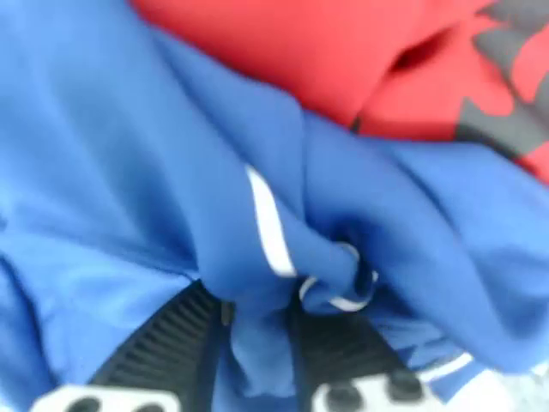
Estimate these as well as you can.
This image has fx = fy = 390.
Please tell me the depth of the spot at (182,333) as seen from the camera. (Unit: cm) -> Roughly 9.7 cm.
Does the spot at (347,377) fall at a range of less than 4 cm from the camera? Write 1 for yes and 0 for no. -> 0
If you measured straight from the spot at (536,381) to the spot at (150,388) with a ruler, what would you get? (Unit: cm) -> Estimated: 20.5 cm.
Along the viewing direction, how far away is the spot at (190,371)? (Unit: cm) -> Looks like 8.5 cm.
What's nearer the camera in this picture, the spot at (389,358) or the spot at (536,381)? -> The spot at (389,358) is nearer.
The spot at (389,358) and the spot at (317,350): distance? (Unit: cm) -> Approximately 1.6 cm.
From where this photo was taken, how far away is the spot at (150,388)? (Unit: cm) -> The camera is 7.9 cm from the spot at (150,388).
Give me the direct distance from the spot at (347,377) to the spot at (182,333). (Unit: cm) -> Around 4.1 cm, point to point.
